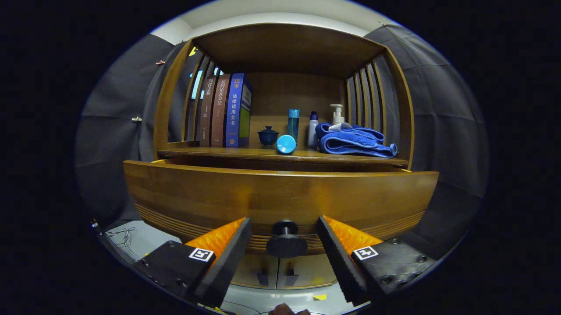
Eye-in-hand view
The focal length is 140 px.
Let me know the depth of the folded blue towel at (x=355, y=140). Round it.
Roughly 26 cm.
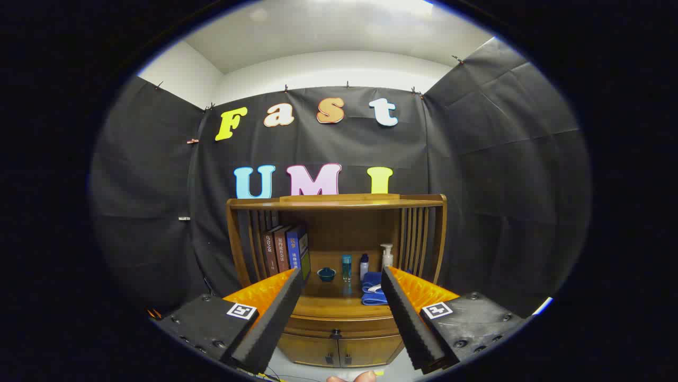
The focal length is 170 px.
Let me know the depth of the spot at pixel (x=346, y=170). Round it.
Roughly 108 cm.
